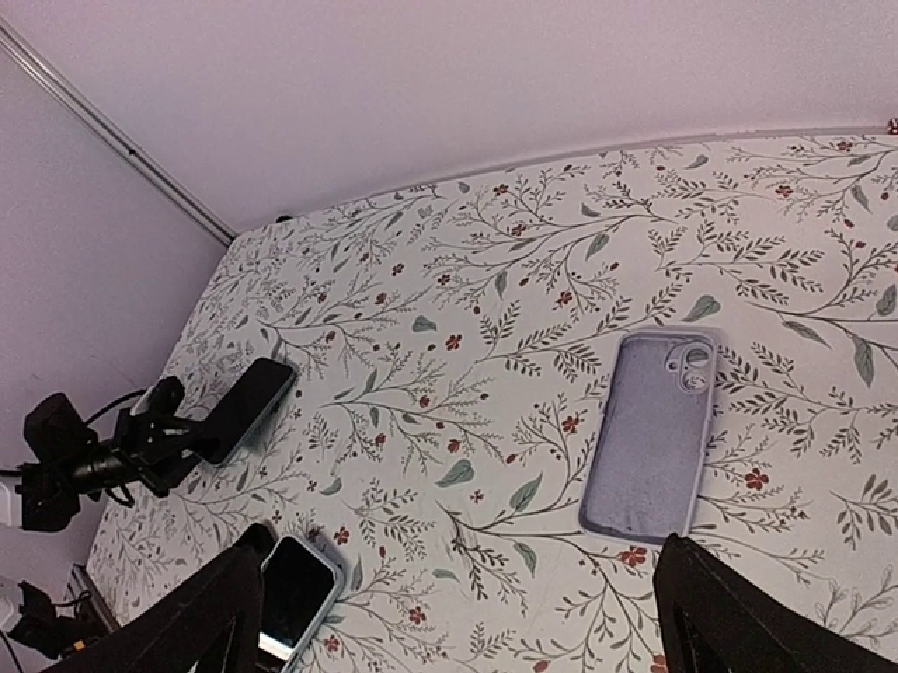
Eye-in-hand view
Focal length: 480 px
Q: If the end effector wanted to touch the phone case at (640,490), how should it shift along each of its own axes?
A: 12.1cm to the right; 12.2cm down; 14.9cm forward
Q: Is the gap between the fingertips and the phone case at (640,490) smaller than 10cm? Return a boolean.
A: False
